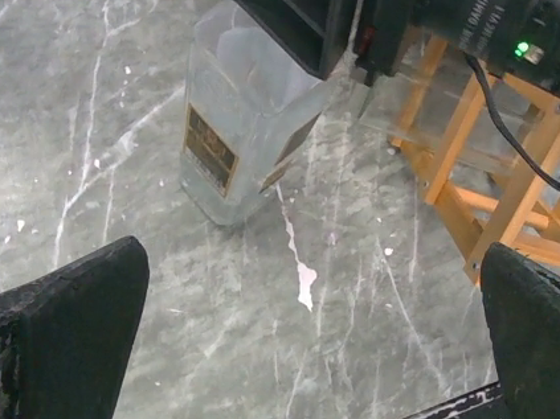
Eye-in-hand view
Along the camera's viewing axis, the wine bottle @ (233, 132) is 12.6 in out.
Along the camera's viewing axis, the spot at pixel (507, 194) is 12.6 in out.
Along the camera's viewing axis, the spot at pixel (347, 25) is 7.7 in out.
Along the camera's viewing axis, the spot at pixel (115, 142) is 17.7 in out.
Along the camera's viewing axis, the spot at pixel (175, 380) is 16.5 in out.
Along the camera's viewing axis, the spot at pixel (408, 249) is 19.7 in out.
